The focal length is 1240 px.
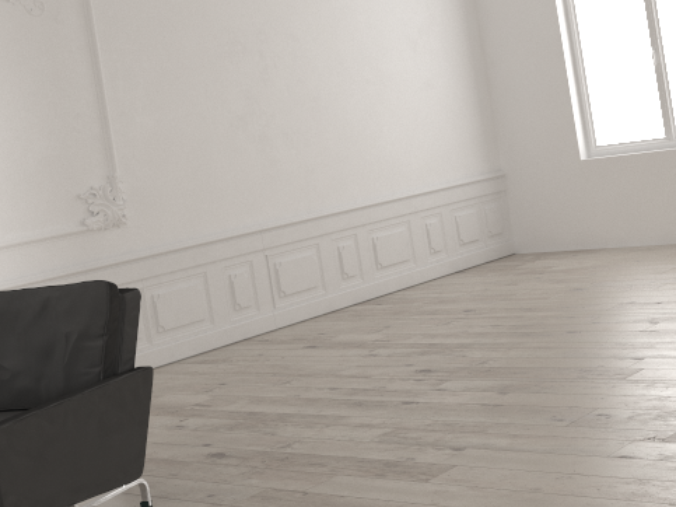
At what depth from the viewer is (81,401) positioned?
4787mm

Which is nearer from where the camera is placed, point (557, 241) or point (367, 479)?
point (367, 479)

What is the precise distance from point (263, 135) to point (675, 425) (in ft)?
16.8

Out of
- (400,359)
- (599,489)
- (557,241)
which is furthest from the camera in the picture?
(557,241)

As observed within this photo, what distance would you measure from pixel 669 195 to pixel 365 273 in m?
2.77

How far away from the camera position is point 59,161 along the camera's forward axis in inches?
324

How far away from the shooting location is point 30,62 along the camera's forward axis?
8089mm

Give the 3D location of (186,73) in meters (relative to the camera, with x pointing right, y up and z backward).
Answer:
(-1.11, 1.32, -9.06)

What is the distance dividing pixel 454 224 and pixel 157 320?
350 cm

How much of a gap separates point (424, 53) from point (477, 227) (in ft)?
5.57

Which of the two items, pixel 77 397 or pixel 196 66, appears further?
pixel 196 66

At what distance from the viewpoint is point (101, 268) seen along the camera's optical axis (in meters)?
8.41

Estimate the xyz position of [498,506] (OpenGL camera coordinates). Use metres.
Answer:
(0.58, -0.90, -4.52)

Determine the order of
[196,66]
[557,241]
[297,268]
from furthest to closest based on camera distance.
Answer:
1. [557,241]
2. [297,268]
3. [196,66]

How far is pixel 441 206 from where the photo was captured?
11.1 metres

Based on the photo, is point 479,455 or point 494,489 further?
point 479,455

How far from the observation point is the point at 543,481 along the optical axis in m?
4.73

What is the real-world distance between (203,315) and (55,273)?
130cm

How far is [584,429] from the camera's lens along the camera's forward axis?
210 inches

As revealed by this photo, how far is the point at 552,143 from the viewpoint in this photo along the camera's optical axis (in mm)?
11446

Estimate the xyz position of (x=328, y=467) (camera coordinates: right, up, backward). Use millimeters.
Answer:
(-39, -907, -5433)

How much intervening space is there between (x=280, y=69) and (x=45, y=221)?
2508 millimetres

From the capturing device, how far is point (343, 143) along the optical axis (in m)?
10.3
